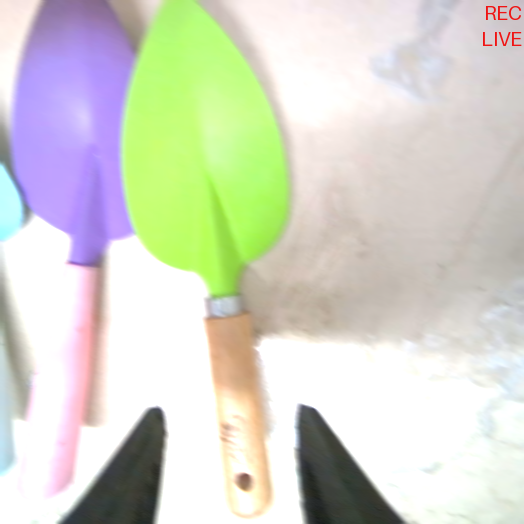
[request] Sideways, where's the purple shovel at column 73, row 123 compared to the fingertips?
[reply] Left by 7 centimeters
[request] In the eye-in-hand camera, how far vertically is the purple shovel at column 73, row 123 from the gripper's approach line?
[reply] Up by 8 centimeters
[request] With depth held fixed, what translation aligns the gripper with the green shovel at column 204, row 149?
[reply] Left by 1 centimeter; up by 7 centimeters
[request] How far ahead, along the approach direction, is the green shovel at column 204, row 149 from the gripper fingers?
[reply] 8 centimeters
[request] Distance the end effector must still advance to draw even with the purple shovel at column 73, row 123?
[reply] 9 centimeters
